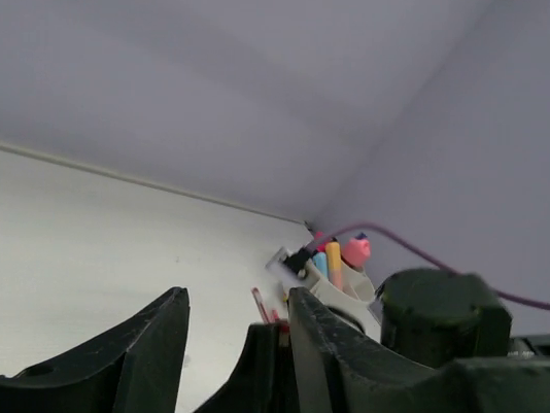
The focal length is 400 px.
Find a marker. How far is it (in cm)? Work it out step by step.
Position in the image: (334, 254)
Edge pixels: (331, 242), (337, 288)
Apparent span = √((337 − 331)² + (288 − 242)²) = 46 px
Physical span ≈ 7.6 cm
Distance from the camera = focal length × physical span / apparent span = 400 × 7.6 / 46 = 66.1 cm
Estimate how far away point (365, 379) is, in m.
0.06
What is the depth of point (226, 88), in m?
0.71
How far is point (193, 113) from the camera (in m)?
0.71
